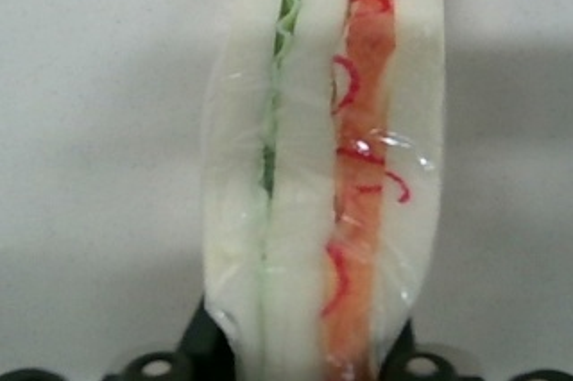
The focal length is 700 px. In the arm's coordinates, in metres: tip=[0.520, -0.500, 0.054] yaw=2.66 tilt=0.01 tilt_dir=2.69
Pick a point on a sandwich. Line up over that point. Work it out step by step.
Sandwich: at (326, 190)
Spot straight below the gripper: (311, 311)
Error right in the picture ≈ 0.005 m
Error up in the picture ≈ 0.038 m
Picture right, in the arm's axes = (cos(yaw), sin(yaw)) = (cos(2.66), sin(2.66)) = (-0.886, 0.463)
Picture up, in the arm's axes = (-sin(yaw), cos(yaw)) = (-0.463, -0.886)
Move = error right · picture right + error up · picture up = 0.005 · (-0.886, 0.463) + 0.038 · (-0.463, -0.886) = (-0.022, -0.031) m
Target = tip + move = (0.520, -0.500) + (-0.022, -0.031) = (0.498, -0.531) m
Length of the move = √((-0.022)² + (-0.031)²) = 0.038 m
Lined up to begin with (within 0.02 m)? 0.038 ≥ 0.02, so no
